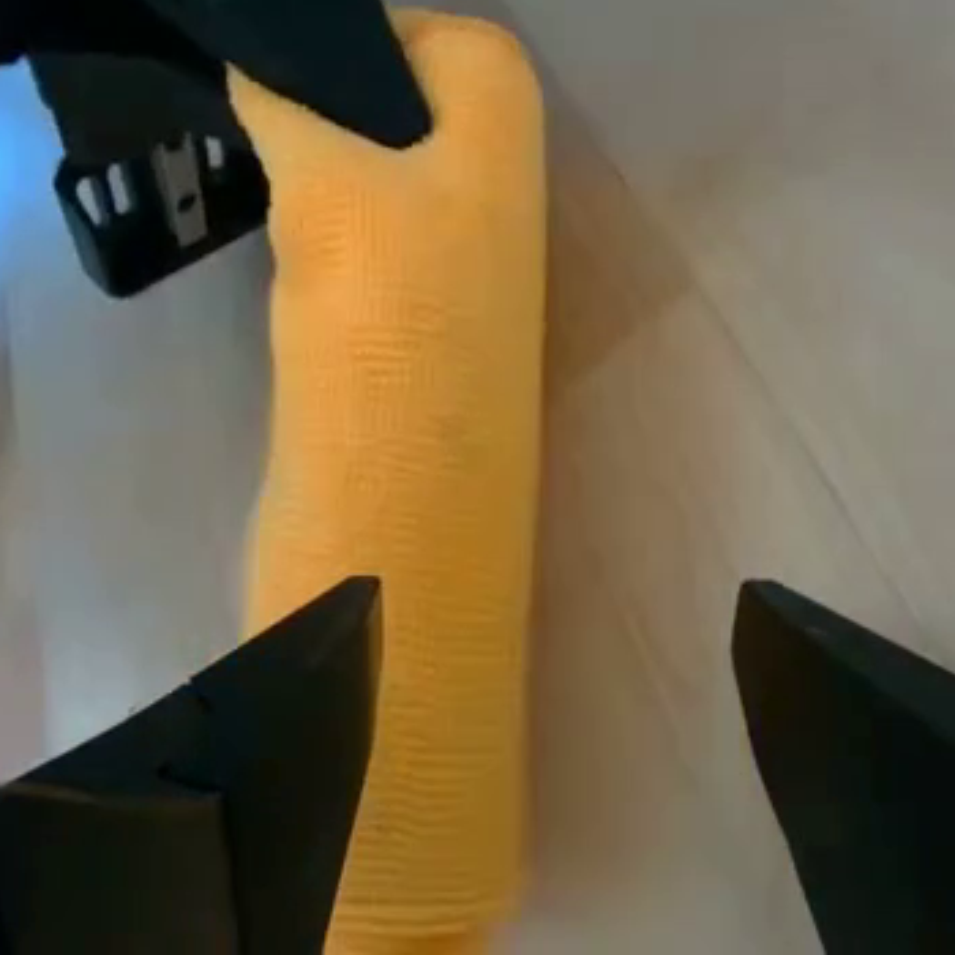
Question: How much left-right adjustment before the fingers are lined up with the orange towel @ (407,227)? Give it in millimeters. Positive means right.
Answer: -23

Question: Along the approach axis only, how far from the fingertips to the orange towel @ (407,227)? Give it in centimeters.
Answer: 4.9

